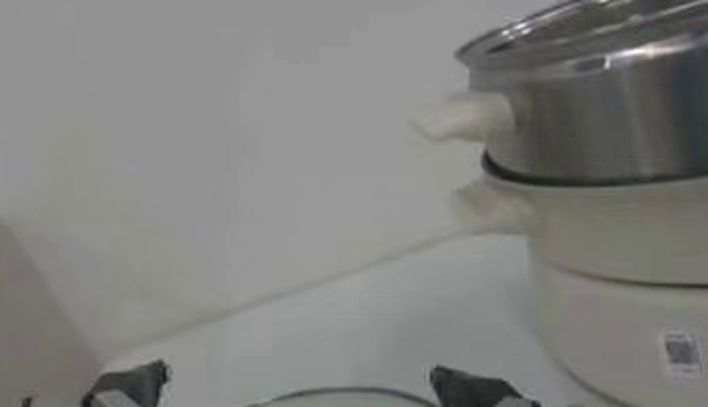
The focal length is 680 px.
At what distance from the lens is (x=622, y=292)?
37.4 centimetres

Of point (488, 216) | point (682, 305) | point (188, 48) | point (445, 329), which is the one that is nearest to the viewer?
point (682, 305)

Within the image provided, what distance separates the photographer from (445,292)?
64.9cm

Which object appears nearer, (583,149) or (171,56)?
(583,149)

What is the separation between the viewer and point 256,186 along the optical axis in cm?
73.7

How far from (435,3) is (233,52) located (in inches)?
8.44

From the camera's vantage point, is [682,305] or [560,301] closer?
[682,305]

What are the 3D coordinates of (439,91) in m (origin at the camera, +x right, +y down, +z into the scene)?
(0.088, -0.118, 0.733)

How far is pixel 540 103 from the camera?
361 mm

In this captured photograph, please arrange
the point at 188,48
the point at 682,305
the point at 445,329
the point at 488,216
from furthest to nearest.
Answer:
the point at 188,48
the point at 445,329
the point at 488,216
the point at 682,305

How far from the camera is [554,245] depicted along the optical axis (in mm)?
401

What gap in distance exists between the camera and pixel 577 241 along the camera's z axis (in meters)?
0.38

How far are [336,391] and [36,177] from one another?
1.381 feet

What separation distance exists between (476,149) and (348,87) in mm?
153

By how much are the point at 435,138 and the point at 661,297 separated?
0.467 feet

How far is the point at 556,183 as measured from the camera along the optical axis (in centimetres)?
37.1

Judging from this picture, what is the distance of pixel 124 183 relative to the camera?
2.375ft

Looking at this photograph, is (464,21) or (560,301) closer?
(560,301)

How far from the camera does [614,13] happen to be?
51.5cm

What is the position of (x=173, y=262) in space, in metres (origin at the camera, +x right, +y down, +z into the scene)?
(-0.204, 0.066, 0.748)

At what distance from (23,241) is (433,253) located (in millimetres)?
457

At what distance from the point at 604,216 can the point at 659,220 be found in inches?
1.07

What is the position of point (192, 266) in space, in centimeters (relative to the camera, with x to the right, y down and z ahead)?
(-18.4, 7.1, 75.1)
